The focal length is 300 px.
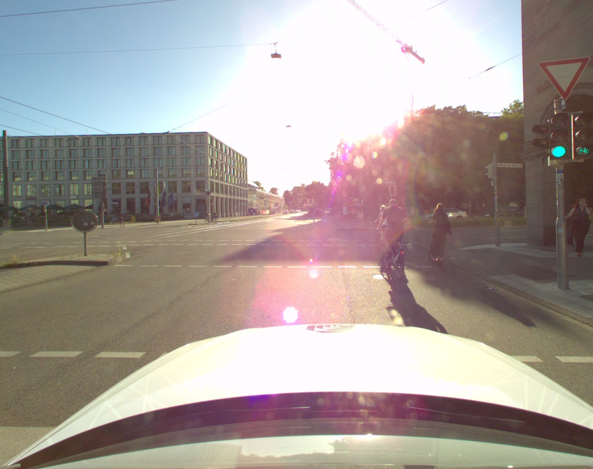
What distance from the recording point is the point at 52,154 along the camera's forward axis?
85447 millimetres

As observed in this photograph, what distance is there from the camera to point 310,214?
64.0 metres

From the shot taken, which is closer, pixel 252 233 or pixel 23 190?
pixel 252 233

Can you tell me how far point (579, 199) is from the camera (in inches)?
293

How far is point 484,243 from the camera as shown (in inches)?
468

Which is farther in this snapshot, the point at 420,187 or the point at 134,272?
the point at 420,187

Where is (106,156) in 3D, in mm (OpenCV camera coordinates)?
(-49851, -20802, 83710)

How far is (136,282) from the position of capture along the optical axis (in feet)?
22.6

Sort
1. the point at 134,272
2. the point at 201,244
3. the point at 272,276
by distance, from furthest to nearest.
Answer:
1. the point at 201,244
2. the point at 134,272
3. the point at 272,276

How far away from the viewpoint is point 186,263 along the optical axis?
920 centimetres

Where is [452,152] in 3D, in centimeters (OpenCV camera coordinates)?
(2079, -1075, 3689)

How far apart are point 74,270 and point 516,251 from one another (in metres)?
12.6

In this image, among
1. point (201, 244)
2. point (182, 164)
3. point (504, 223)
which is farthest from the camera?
point (182, 164)

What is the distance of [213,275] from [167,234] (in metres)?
15.0

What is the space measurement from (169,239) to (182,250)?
17.7ft

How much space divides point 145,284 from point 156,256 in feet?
13.7

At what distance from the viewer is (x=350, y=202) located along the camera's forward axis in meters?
76.3

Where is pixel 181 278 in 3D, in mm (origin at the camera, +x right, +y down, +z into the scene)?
(-2553, 963, 7172)

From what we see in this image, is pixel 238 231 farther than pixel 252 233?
Yes

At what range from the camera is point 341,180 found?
44.9m

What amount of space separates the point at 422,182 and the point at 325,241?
27.6 metres

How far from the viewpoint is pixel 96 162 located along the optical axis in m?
84.4

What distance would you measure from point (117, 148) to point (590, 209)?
318 feet
